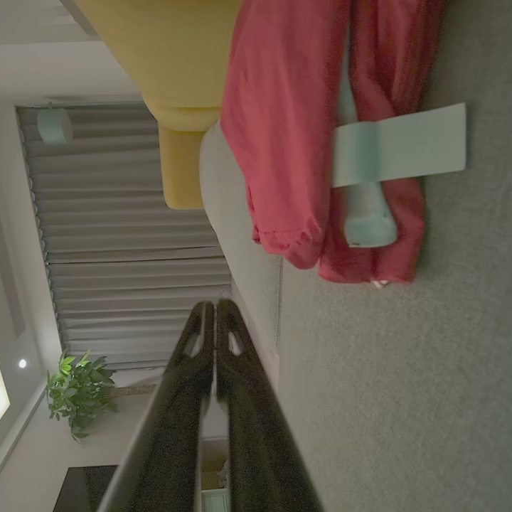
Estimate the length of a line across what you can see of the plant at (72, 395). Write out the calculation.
Actual span ≈ 56.0 cm
Edges: (49, 398), (108, 393)
Span in the image = √((108 − 49)² + (398 − 393)²) = 59 px
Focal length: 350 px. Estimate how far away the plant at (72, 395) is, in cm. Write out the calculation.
Depth = focal length × actual span ÷ span in the image = 350 × 56.0 ÷ 59 = 332.2 cm
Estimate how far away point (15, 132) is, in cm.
333.8
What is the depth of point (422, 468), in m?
0.165
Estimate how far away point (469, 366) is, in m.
0.136
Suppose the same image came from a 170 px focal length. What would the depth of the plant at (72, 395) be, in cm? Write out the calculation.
Depth = focal length × actual span ÷ span in the image = 170 × 56.0 ÷ 59 = 161.4 cm
